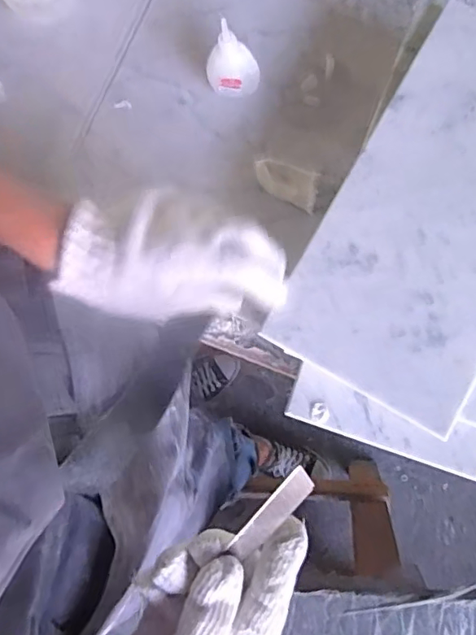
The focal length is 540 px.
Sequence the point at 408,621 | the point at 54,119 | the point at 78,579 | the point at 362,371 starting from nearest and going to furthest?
the point at 78,579
the point at 362,371
the point at 54,119
the point at 408,621

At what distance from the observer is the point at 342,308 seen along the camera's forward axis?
0.39 m

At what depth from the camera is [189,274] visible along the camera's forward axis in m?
0.35

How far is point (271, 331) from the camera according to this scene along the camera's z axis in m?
0.39

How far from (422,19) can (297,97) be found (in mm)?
124

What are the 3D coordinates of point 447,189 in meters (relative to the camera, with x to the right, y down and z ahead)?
(0.156, -0.096, 0.385)

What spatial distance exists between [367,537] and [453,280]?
27.24 inches

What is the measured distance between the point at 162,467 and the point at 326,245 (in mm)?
198

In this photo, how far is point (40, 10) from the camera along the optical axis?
498mm

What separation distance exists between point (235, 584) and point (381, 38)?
1.507 ft

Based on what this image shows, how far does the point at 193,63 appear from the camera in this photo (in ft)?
1.62

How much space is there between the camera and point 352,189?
1.281 ft

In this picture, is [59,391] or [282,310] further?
[282,310]

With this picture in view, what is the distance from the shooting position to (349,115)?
0.48m

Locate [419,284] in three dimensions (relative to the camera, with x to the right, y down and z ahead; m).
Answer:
(0.133, -0.025, 0.384)

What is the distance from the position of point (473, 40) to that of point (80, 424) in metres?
0.40

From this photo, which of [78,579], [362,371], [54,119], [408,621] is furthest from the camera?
[408,621]

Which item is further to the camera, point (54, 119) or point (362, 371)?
point (54, 119)

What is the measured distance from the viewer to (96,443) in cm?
33.0

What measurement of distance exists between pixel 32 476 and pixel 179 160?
1.121 ft

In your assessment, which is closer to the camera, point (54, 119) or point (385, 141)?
point (385, 141)

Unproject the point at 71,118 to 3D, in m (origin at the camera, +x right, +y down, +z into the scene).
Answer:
(-0.152, -0.185, 0.499)

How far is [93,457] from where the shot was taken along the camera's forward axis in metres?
0.32
